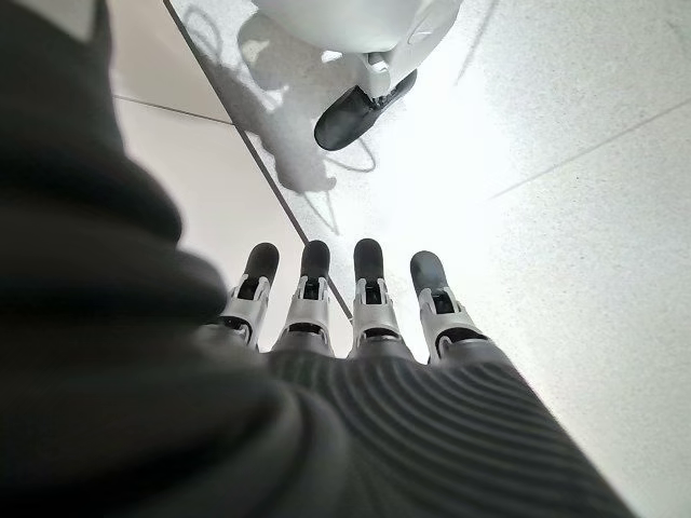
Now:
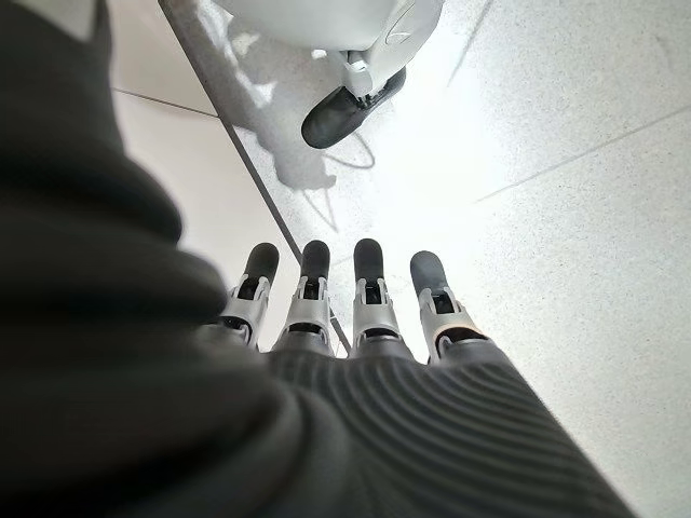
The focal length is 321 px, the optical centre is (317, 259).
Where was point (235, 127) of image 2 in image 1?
[248, 133]
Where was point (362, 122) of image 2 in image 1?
[374, 122]
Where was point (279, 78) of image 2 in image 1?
[290, 83]
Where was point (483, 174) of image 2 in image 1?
[498, 169]
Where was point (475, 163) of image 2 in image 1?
[490, 158]
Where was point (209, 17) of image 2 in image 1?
[218, 27]
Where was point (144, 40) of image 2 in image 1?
[159, 51]
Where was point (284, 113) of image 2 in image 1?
[296, 117]
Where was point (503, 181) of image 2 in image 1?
[520, 175]
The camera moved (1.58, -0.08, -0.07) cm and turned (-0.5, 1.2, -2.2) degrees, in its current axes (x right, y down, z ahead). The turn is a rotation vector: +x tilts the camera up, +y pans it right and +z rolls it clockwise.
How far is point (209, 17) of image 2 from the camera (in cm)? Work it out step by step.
Same point in image 1: (218, 27)
Lens distortion: small
Corrected for the turn = (218, 27) rotated by (0.5, -1.2, 2.2) degrees = (219, 17)
Disparity in x = 219 − 209 = 10 px
Pixels from centre = 219 − 317 = -98 px
Depth = (focal length × move right − pixels from centre × move ahead) / disparity = (321 × 1.58 − (-98) × (-0.07)) / 10 = (507.18 − 6.86) / 10 = 500.32 / 10 = 50.0 cm
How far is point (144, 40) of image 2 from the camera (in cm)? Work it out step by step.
Same point in image 1: (159, 51)
Lens distortion: small
Corrected for the turn = (159, 51) rotated by (0.5, -1.2, 2.2) degrees = (158, 39)
Disparity in x = 158 − 144 = 14 px
Pixels from centre = 158 − 317 = -159 px
Depth = (focal length × move right − pixels from centre × move ahead) / disparity = (321 × 1.58 − (-159) × (-0.07)) / 14 = (507.18 − 11.13) / 14 = 496.05 / 14 = 35.4 cm
